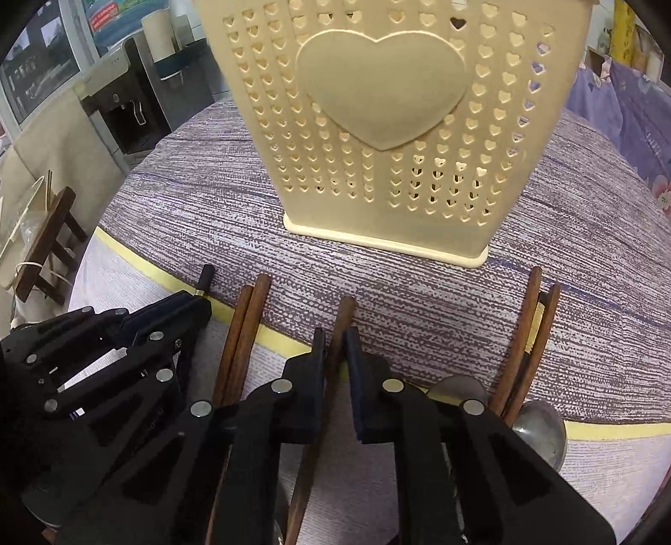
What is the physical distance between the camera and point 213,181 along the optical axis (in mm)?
209

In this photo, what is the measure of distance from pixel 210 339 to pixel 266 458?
0.336ft

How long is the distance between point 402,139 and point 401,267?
0.075m

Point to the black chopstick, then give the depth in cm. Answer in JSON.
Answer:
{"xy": [205, 278], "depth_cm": 15.2}

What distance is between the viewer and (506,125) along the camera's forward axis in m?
0.065

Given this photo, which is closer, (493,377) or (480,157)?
(480,157)

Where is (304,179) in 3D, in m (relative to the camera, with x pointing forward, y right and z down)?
(0.128, -0.016, -0.047)

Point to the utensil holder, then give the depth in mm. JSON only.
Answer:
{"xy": [377, 100], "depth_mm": 75}

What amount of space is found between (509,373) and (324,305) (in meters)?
0.103

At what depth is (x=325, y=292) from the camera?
14.3 cm

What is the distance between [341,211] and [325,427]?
110mm

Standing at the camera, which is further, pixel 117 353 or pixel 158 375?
pixel 117 353

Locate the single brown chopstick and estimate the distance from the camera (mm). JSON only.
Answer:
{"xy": [345, 312], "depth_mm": 132}

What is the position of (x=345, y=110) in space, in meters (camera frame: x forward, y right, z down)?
(0.083, 0.004, -0.059)

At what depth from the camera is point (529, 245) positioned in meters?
0.141

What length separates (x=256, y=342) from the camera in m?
0.132

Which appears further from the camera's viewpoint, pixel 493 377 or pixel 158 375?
pixel 493 377

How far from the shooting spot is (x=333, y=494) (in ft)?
0.289

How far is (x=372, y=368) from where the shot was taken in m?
0.089

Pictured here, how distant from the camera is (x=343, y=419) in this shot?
107 millimetres

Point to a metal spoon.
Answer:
[542, 425]
